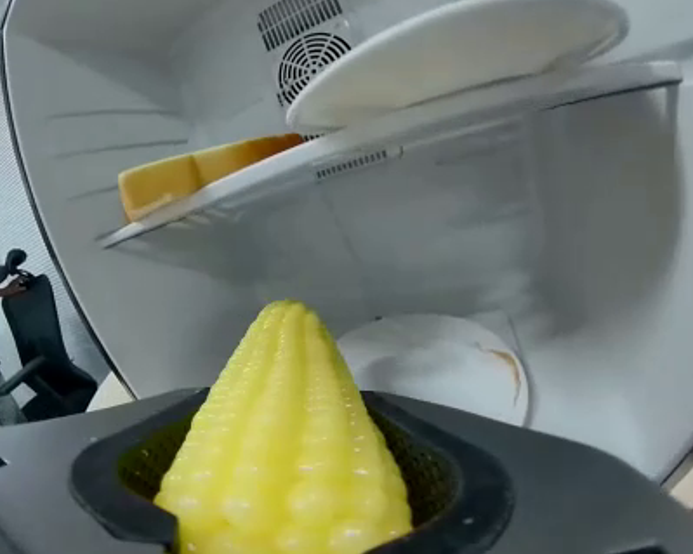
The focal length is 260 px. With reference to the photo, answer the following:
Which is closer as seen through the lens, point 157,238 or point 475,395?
point 475,395

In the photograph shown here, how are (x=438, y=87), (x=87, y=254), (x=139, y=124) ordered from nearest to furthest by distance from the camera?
(x=438, y=87) < (x=87, y=254) < (x=139, y=124)

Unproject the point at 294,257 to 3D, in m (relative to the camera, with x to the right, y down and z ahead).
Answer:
(-0.061, -0.023, 0.307)

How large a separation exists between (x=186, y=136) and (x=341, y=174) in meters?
0.193

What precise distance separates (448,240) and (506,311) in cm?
8.3

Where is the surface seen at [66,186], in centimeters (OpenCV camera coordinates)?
(-22.0, -7.3, 12.9)

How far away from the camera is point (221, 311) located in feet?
0.937

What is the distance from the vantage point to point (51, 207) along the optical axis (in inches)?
4.66

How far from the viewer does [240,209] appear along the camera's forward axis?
12.00 inches

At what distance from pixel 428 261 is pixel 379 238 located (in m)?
0.053

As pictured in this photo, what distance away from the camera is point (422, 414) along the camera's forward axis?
0.091 metres

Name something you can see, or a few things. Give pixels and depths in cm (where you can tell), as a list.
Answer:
- plate (459, 46)
- corn (282, 473): 6.3 cm
- shelf (428, 117): 8.1 cm

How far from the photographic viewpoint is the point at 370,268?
0.283 meters

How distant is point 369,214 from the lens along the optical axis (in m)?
0.263

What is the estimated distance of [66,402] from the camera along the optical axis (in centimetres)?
66.1

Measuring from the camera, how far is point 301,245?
299 millimetres

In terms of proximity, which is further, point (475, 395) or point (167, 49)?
point (167, 49)

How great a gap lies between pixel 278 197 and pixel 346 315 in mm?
159
